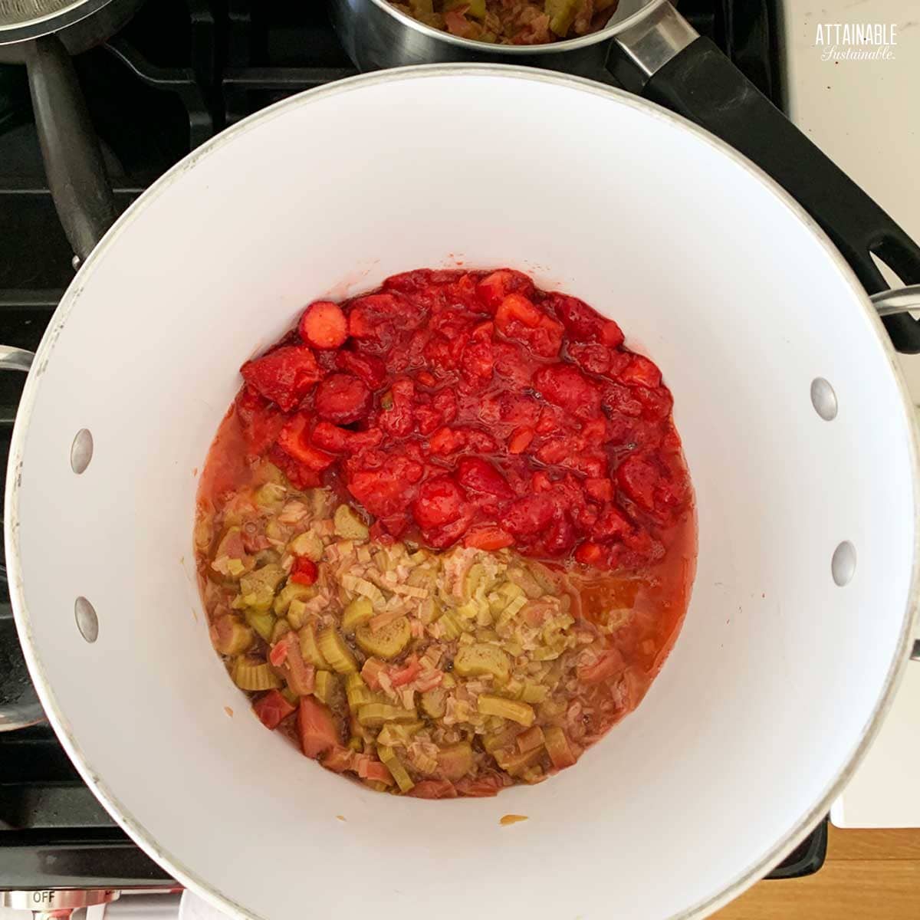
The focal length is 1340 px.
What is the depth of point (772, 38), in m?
0.616
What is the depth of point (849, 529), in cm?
53.8
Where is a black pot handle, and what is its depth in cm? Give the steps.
Location: (69, 146)
Endpoints: (41, 37), (91, 250)
Span in the image = √((91 − 41)² + (250 − 37)²) = 219 px
True span ≈ 9.1 cm
Distance = focal length × true span ÷ span in the image = 1340 × 9.1 ÷ 219 = 55.7 cm
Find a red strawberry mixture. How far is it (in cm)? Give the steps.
Location: (474, 419)
Endpoints: (250, 360), (685, 471)
Span in the image = √((685 − 250)² + (471 − 360)²) = 449 px
True span ≈ 21.1 cm
Distance = focal length × true span ÷ span in the image = 1340 × 21.1 ÷ 449 = 63.0 cm
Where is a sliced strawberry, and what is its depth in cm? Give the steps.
Location: (284, 374)
Endpoints: (244, 380), (319, 369)
Span in the image = √((319 − 244)² + (380 − 369)²) = 76 px
True span ≈ 3.5 cm
Distance = focal length × true span ÷ span in the image = 1340 × 3.5 ÷ 76 = 61.7 cm
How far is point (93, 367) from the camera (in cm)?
52.1
